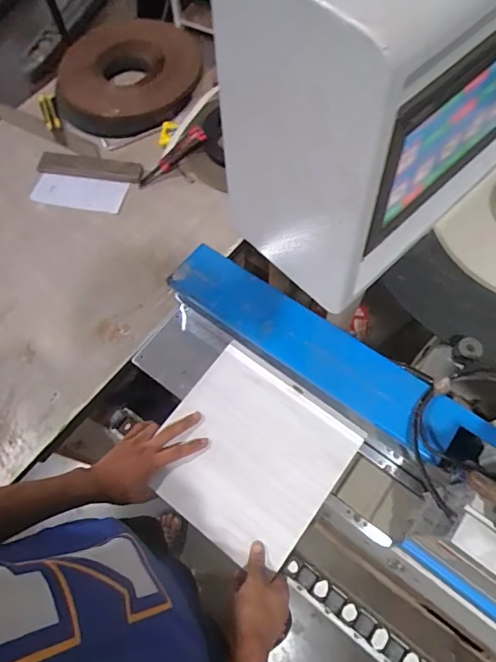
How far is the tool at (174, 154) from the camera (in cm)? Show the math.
Edges: (140, 185), (203, 130)
Physical span across the line of sight ≈ 18.5 cm
Apparent span = √((203 − 140)² + (185 − 130)²) = 84 px
Focal length ≈ 450 px
Depth = focal length × physical span / apparent span = 450 × 18.5 / 84 = 99.1 cm
